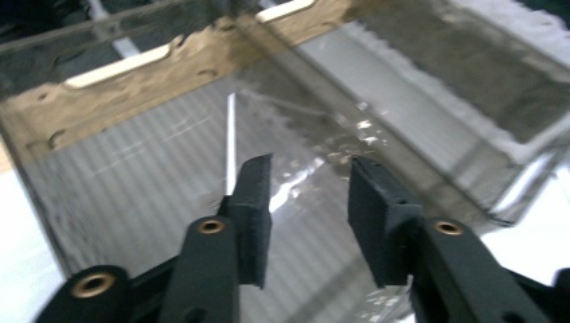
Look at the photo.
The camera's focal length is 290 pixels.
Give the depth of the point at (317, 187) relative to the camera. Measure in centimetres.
about 23.3 centimetres

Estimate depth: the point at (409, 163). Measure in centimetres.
about 16.6 centimetres

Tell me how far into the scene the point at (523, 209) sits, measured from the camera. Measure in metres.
about 0.158 metres

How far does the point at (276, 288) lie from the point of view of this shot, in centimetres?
about 19.2 centimetres

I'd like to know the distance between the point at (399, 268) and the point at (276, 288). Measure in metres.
about 0.132 metres

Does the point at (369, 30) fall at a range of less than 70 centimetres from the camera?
yes

